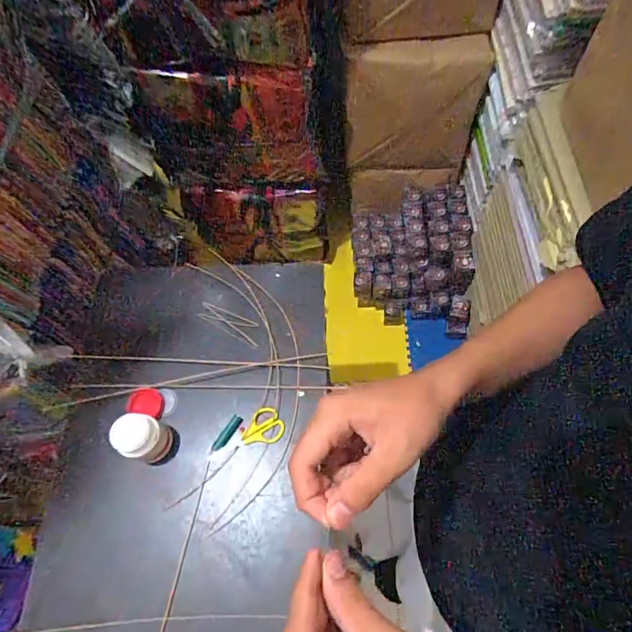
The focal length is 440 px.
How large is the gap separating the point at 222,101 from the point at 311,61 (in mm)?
236

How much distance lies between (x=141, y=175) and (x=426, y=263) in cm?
85.2

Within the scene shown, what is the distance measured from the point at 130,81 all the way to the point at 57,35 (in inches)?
6.02

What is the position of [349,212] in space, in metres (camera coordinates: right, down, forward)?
(0.121, -0.354, 1.503)

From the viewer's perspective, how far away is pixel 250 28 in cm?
92.4

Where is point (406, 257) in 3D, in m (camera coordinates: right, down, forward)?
(0.302, -0.192, 1.430)

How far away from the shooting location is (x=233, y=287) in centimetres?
79.6

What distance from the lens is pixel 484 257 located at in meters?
1.253

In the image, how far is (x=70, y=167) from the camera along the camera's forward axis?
970 millimetres

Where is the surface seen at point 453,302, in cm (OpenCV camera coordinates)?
(45.9, -4.4, 141.3)

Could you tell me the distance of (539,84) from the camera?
0.923 metres

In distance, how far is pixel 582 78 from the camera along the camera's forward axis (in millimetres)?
849

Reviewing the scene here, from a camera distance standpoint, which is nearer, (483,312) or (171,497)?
(171,497)

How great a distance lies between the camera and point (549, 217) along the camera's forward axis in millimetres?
840

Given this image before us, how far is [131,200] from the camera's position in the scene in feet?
3.900

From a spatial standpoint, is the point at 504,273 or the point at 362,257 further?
the point at 362,257

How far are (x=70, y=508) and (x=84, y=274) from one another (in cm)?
48.5

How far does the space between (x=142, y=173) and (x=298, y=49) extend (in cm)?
48.7

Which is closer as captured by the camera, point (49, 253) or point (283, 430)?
point (283, 430)

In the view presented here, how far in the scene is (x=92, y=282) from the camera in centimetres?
95.6

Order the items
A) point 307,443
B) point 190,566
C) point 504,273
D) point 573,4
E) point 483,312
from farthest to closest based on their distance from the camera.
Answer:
point 483,312
point 504,273
point 573,4
point 190,566
point 307,443

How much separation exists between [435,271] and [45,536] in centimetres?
117.4

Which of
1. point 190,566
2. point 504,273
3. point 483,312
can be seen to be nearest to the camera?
point 190,566
